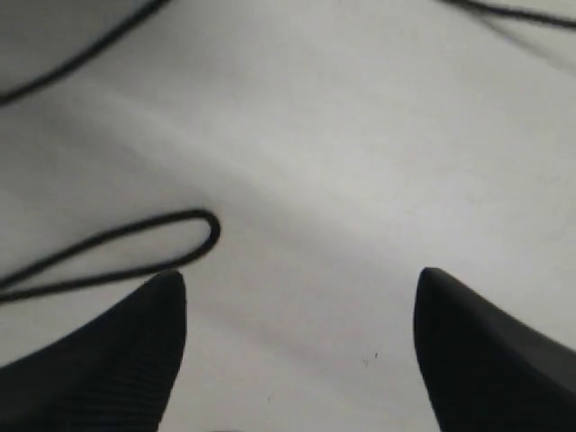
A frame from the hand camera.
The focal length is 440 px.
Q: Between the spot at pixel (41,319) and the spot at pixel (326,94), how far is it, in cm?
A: approx. 25.8 centimetres
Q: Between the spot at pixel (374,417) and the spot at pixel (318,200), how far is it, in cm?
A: approx. 17.4 centimetres
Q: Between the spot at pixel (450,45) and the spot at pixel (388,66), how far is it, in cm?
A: approx. 5.0 centimetres
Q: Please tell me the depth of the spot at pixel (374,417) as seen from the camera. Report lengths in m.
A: approx. 0.345 metres
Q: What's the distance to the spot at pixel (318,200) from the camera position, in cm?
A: approx. 32.9 centimetres
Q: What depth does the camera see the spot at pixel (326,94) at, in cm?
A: approx. 32.5 centimetres
